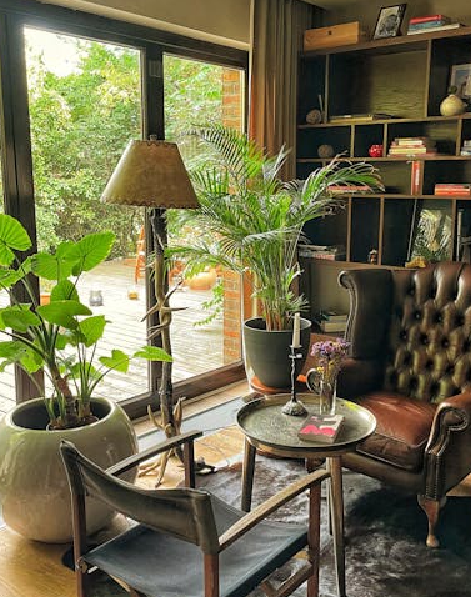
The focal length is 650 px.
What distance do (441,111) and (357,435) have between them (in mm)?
2301

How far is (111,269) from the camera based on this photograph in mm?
3673

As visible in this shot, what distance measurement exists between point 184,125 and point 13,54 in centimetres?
115

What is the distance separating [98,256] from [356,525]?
151 cm

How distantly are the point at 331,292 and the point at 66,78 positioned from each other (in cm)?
236

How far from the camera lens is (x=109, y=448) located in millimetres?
2498

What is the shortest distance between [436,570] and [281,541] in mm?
914

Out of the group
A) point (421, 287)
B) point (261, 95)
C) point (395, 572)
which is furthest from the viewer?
point (261, 95)

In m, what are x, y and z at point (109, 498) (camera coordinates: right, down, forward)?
(-0.30, 0.48, 1.55)

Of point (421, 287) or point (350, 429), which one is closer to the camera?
point (350, 429)

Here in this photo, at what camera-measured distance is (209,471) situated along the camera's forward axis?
317cm

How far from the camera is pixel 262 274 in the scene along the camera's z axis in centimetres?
360

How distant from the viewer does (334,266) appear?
15.3 feet

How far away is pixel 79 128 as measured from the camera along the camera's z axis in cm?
343

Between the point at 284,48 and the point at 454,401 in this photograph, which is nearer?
the point at 454,401

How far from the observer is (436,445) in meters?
2.48

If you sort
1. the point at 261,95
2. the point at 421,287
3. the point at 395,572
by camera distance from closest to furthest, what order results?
the point at 395,572 < the point at 421,287 < the point at 261,95

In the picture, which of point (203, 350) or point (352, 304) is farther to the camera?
point (203, 350)

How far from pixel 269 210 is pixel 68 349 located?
1369mm

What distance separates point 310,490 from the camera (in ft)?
5.79

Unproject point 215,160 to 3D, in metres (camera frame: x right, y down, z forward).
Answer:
(-0.11, -0.78, 3.69)

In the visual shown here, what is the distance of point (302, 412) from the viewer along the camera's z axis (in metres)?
2.51

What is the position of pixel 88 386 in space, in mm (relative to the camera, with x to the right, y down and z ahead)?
(-593, 355, 2643)
